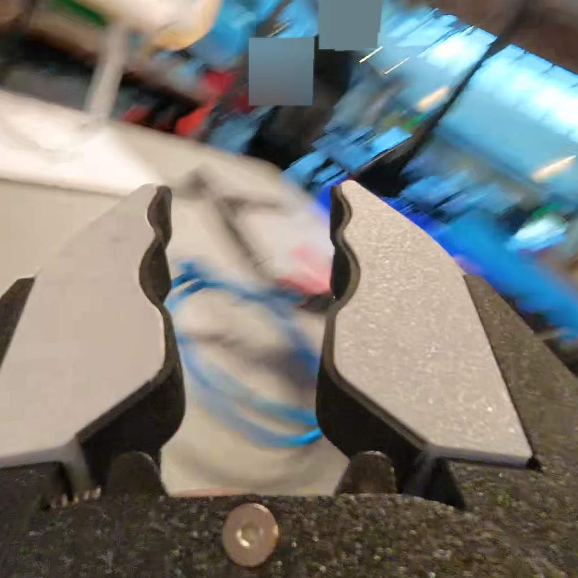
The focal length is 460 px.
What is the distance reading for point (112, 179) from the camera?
44.4 centimetres

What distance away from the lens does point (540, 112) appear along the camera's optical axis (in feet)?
16.184

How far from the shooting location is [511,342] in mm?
83

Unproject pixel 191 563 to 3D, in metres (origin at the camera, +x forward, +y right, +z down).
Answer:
(0.052, -0.010, 0.027)

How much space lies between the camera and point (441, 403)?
0.073 meters

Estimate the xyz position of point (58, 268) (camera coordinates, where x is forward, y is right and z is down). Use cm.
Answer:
(9.0, -4.7, -0.5)

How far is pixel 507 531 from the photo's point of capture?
6.1 centimetres

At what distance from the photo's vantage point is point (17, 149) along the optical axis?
1.226 ft

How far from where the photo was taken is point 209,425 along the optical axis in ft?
0.895

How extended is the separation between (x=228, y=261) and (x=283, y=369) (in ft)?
0.480

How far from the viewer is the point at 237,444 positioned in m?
0.276

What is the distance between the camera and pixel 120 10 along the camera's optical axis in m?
0.414

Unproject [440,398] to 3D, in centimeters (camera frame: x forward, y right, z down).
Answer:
(7.4, 2.2, 1.5)
